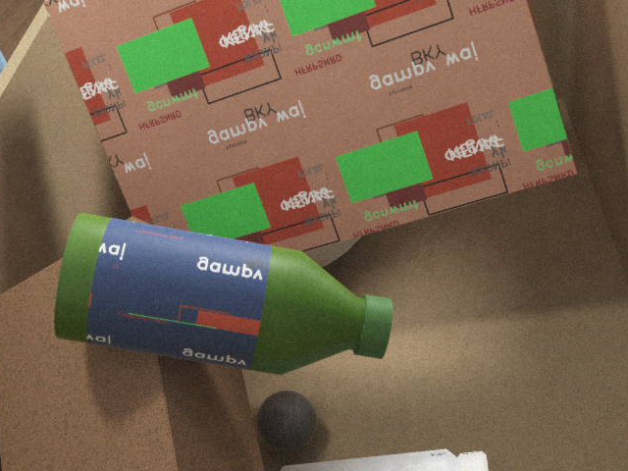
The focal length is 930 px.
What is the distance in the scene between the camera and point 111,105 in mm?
598

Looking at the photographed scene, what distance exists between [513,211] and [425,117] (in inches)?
7.94

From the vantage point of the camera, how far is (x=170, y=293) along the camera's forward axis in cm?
42.1

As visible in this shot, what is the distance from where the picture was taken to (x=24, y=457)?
476 millimetres

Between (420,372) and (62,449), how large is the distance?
0.834 ft

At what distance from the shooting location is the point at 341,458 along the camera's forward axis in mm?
581

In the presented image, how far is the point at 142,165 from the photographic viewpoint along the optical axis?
60.6cm

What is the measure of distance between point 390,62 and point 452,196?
9.1 cm

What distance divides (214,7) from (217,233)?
0.144 m

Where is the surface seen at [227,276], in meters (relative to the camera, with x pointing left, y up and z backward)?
(0.040, -0.019, -0.427)

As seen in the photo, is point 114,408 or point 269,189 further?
point 269,189

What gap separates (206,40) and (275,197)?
0.351 feet

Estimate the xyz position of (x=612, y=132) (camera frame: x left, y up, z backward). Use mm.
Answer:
(-197, 68, -621)

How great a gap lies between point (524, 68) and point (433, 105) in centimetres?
5.7

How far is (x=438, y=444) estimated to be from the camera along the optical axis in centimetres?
57.4

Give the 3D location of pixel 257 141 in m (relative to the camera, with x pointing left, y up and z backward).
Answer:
(0.036, 0.059, -0.587)

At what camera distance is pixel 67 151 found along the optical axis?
67.8cm

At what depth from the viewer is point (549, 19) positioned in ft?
2.626

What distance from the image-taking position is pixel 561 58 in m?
0.814
